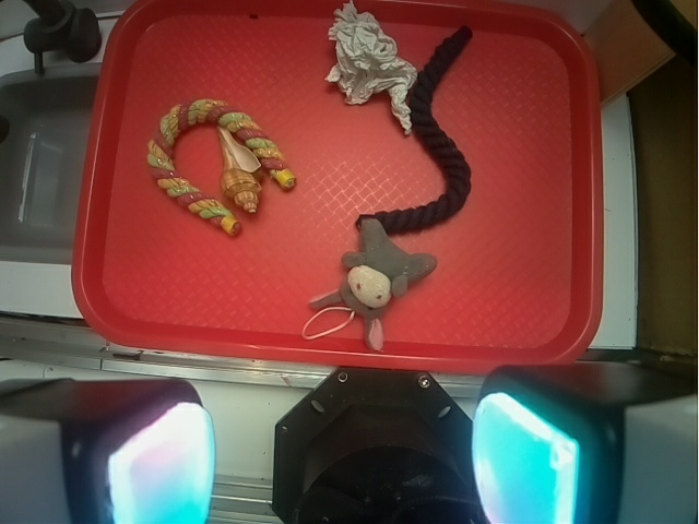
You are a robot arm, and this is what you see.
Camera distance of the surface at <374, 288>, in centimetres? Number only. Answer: 25.2
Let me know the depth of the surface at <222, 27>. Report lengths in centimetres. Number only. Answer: 30.2
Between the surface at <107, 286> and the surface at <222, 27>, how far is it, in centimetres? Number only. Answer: 24.2
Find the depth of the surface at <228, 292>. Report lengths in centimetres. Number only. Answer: 28.3
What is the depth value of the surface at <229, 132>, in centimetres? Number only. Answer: 28.6
